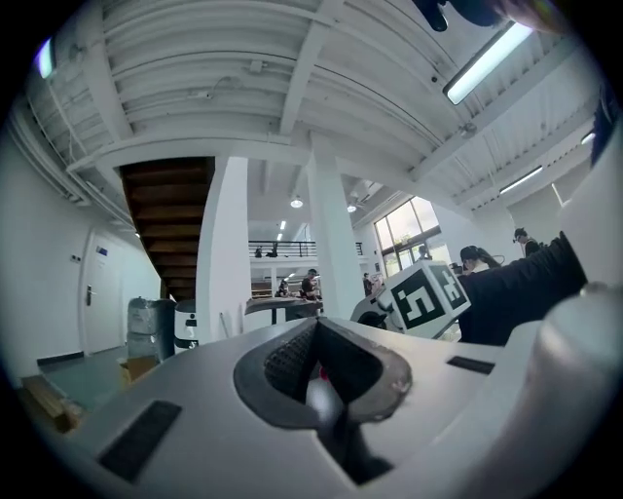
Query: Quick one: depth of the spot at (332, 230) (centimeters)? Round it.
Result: ~100 centimeters.
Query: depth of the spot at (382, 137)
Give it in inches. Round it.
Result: ~54 inches.
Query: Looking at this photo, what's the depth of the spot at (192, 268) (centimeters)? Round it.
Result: ~201 centimeters.
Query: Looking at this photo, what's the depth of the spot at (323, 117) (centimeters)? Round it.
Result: ~115 centimeters.
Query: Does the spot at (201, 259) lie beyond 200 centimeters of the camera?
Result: No.
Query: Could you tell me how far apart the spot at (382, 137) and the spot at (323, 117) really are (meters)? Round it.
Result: ~0.72 meters.
